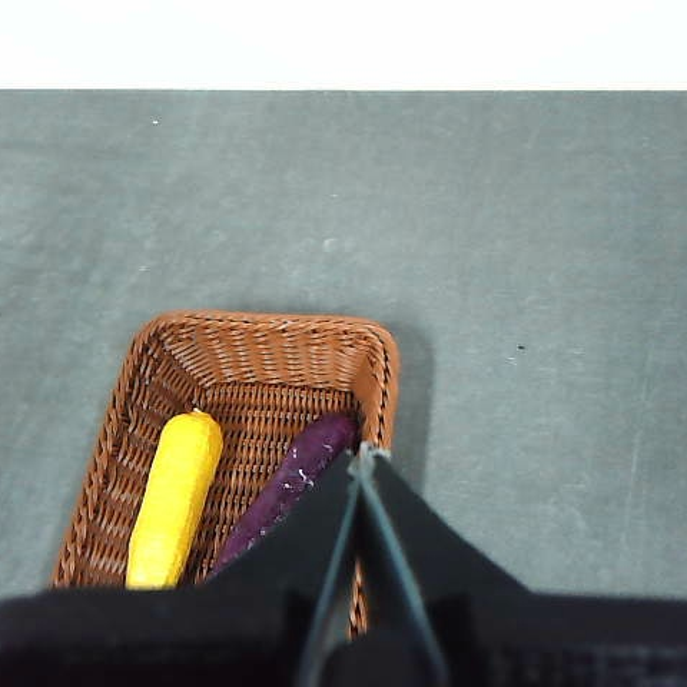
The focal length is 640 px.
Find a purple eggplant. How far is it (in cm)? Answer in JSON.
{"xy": [284, 487], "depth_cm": 41.2}
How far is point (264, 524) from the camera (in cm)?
40.6
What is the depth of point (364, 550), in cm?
11.5
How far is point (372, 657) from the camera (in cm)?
9.4
